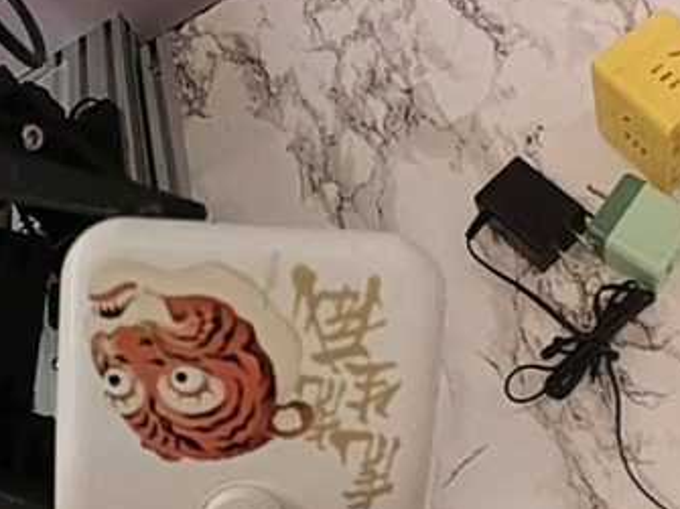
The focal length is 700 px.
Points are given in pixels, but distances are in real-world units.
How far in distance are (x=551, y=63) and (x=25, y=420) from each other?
36.1 cm

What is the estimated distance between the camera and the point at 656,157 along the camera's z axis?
12.94 inches

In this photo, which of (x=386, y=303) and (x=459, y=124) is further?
(x=459, y=124)

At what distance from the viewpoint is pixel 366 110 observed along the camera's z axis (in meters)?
0.450

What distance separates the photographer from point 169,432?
94 mm

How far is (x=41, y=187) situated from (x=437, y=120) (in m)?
0.330

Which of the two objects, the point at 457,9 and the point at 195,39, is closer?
the point at 457,9

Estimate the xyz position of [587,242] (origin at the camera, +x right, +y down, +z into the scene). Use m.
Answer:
(0.125, -0.006, 0.341)

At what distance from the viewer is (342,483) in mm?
98

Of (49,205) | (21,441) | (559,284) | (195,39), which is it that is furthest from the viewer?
(195,39)

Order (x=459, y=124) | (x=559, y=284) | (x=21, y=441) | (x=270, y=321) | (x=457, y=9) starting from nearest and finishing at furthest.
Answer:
(x=270, y=321) → (x=21, y=441) → (x=559, y=284) → (x=459, y=124) → (x=457, y=9)

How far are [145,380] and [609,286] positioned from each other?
0.278 metres

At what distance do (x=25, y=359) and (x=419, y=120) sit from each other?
30.5 centimetres

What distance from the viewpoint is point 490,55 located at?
432 millimetres

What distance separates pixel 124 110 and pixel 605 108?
14.69 inches

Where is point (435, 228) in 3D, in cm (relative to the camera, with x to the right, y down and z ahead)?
(5.4, -1.5, 39.1)

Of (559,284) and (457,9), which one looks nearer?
(559,284)

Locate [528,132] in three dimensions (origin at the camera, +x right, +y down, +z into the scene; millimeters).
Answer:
(111, -69, 396)

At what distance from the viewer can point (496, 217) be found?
354 millimetres

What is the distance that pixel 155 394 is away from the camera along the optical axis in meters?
0.094

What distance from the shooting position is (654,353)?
1.035ft

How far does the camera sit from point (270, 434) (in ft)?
0.316

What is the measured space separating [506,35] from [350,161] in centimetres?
13.3
